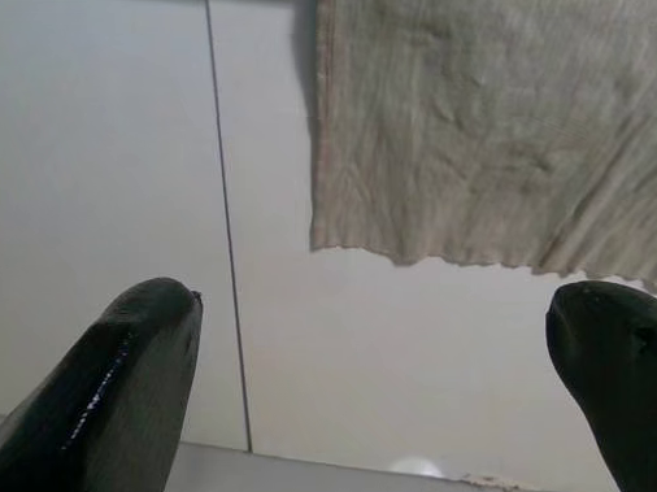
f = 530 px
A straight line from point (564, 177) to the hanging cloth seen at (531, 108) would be 6.6 centimetres long.
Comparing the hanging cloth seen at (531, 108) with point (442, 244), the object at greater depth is point (442, 244).
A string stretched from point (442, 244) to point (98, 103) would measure 28.6 centimetres.
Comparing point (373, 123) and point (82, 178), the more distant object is point (82, 178).
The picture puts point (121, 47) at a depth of 35.0 centimetres.
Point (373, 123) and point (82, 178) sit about 24.9 centimetres from each other.
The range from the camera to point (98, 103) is 38.1 centimetres.
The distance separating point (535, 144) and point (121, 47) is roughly 28.2 centimetres.
